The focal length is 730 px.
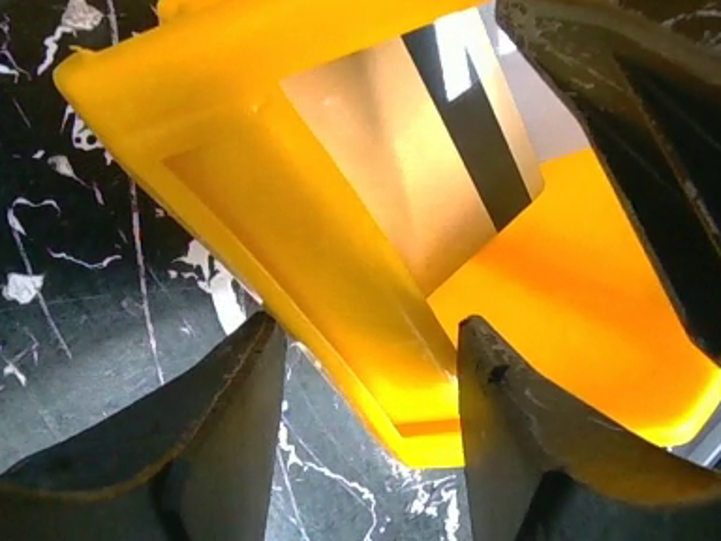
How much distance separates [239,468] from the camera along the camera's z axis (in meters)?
0.100

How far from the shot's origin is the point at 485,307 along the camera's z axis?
0.581 ft

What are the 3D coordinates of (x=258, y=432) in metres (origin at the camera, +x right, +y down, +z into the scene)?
(-0.016, 0.025, 0.115)

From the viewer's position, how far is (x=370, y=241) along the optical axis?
0.400ft

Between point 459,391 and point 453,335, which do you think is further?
point 453,335

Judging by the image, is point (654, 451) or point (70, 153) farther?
point (70, 153)

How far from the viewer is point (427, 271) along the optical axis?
18.1 centimetres

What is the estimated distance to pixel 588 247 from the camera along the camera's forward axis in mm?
178

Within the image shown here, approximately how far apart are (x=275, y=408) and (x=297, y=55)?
6.6 centimetres

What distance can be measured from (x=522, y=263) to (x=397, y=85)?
0.056 m

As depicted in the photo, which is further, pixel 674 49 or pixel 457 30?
pixel 457 30

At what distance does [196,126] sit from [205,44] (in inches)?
0.53

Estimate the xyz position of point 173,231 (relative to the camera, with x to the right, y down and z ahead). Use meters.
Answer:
(-0.037, -0.008, 0.147)

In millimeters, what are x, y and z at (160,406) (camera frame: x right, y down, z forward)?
(-25, 17, 94)

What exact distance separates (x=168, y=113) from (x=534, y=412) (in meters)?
0.065

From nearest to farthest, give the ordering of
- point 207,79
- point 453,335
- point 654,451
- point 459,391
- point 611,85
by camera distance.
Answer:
point 654,451
point 207,79
point 611,85
point 459,391
point 453,335

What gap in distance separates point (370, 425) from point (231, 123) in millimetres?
74

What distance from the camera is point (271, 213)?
117 millimetres

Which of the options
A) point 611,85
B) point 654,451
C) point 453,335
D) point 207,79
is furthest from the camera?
point 453,335

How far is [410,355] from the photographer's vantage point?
0.139 m

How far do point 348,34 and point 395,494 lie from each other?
0.170 meters

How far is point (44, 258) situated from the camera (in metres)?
0.133

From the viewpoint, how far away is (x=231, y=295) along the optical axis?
0.162m
